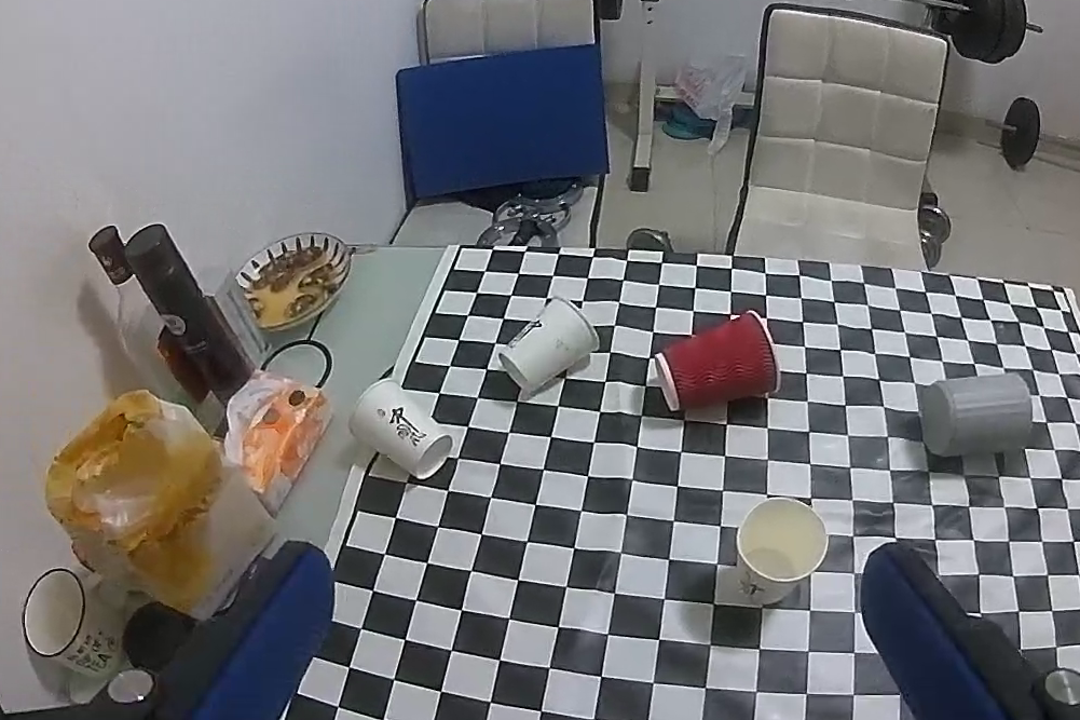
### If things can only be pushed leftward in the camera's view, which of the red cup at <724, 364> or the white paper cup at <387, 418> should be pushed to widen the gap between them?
the white paper cup

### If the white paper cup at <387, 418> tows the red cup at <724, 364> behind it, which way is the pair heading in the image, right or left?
left

